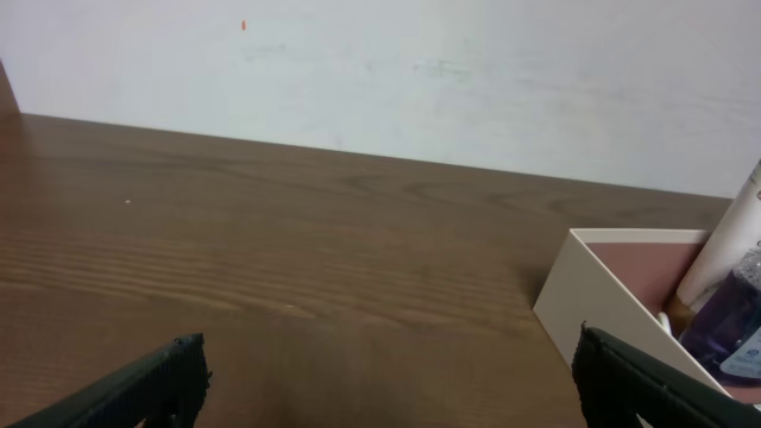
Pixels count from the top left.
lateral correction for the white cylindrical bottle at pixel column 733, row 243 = right
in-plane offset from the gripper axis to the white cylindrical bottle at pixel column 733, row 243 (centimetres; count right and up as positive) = (28.0, -8.2)
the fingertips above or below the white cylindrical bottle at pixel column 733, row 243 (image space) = below
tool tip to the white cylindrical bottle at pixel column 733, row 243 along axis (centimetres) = 19.5
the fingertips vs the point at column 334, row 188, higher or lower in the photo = lower
